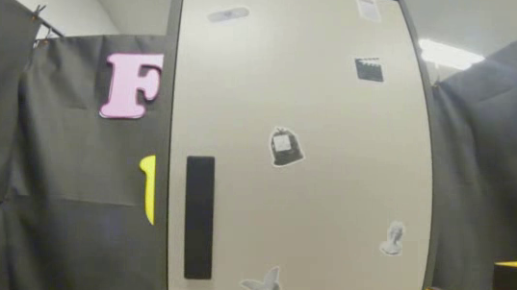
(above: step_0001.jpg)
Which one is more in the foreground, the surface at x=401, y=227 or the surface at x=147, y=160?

The surface at x=401, y=227

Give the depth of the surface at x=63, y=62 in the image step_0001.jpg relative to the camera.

998 millimetres

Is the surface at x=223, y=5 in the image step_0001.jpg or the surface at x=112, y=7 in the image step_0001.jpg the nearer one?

The surface at x=223, y=5 in the image step_0001.jpg

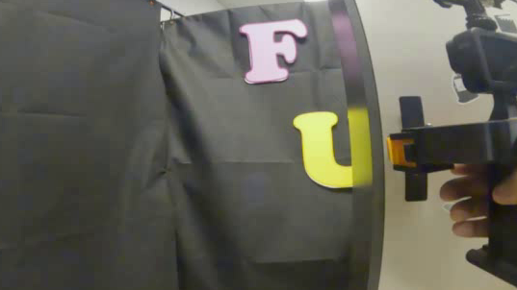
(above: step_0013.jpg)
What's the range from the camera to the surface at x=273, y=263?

1019 millimetres

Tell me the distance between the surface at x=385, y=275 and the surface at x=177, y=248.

865 millimetres

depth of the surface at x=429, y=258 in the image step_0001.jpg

402 millimetres

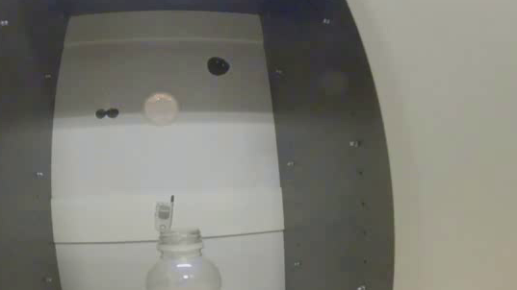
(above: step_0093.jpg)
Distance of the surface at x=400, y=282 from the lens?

217 millimetres

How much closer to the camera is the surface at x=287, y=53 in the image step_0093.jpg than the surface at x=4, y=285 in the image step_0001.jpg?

165 millimetres

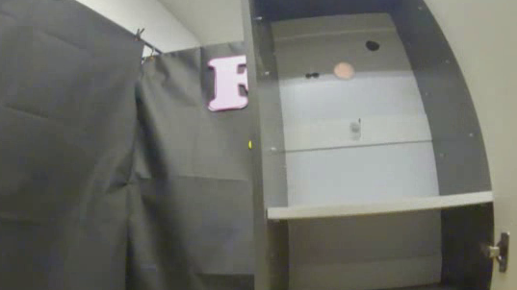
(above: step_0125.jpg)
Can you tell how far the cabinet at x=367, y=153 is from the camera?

631 millimetres

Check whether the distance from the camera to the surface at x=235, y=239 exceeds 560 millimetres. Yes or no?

Yes

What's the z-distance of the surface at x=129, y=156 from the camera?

1056 millimetres

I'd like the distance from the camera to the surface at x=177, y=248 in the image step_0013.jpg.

1064 millimetres

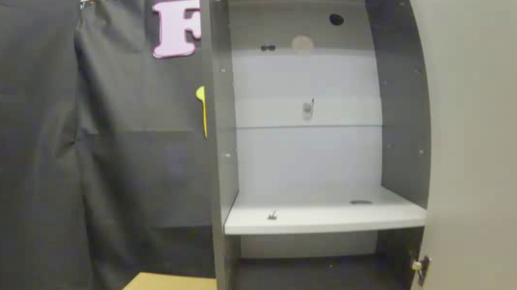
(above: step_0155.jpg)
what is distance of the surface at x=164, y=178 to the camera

971 millimetres

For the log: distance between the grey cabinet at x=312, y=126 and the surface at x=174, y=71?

583 millimetres

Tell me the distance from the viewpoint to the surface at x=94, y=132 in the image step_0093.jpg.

435 millimetres

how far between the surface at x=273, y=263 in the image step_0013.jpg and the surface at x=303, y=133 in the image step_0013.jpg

539 millimetres

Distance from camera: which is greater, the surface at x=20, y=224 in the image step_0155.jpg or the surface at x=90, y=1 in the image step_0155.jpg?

The surface at x=90, y=1 in the image step_0155.jpg

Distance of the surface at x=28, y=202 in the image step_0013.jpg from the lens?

581 millimetres

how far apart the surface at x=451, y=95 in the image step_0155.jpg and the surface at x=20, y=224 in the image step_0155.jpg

1103 millimetres

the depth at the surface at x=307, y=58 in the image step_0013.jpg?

1173 millimetres

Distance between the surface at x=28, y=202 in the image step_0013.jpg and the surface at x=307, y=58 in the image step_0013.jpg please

1100 millimetres

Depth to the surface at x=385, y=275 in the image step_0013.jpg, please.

392 millimetres

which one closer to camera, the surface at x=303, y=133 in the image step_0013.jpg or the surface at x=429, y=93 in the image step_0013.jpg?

The surface at x=429, y=93 in the image step_0013.jpg

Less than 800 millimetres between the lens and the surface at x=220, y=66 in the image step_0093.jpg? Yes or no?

Yes

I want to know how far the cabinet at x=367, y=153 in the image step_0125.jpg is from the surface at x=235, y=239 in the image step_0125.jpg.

514 millimetres

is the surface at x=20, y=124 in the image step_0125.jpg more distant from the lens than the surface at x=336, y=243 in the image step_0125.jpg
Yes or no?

Yes

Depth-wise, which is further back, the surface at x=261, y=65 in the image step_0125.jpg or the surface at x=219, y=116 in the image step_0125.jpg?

The surface at x=219, y=116 in the image step_0125.jpg

